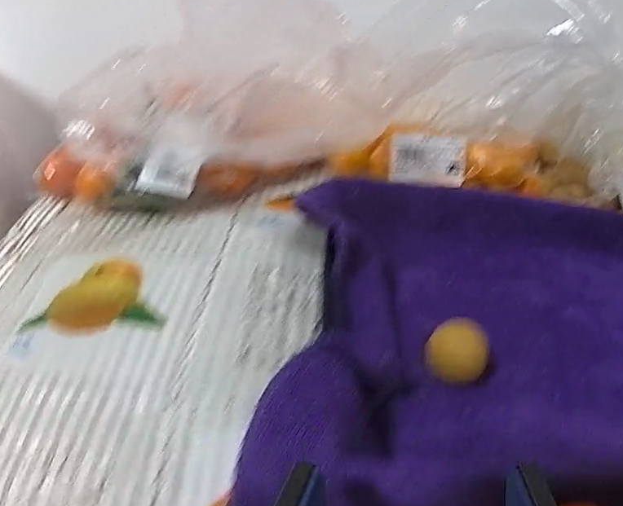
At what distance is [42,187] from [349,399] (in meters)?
0.321

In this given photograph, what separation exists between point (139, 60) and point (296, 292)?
0.598 ft

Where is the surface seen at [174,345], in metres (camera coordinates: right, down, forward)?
(-0.067, 0.042, 0.234)

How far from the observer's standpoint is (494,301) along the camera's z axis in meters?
0.260

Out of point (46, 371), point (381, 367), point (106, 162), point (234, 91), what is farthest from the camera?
point (106, 162)

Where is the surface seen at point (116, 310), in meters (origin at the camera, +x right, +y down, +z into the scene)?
(-0.106, 0.027, 0.256)

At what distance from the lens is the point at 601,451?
0.174m

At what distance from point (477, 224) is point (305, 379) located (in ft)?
0.596

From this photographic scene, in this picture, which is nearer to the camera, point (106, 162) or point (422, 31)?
point (422, 31)

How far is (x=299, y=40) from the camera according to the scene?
260mm

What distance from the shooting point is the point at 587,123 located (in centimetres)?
31.3

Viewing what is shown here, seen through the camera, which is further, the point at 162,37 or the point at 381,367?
the point at 162,37

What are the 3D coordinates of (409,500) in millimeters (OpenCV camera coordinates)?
(27, 73, 133)

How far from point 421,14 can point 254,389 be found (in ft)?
0.734

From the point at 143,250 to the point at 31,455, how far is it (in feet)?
0.494

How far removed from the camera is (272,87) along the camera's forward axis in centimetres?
28.1

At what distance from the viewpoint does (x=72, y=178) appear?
343 mm

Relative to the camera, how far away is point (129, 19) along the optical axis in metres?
0.435

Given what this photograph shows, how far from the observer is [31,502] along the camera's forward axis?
16.0cm

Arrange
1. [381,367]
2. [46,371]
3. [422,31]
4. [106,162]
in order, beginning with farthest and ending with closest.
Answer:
1. [106,162]
2. [422,31]
3. [46,371]
4. [381,367]

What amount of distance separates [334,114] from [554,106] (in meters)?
0.171

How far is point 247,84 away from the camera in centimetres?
28.3

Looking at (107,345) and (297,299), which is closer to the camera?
(107,345)
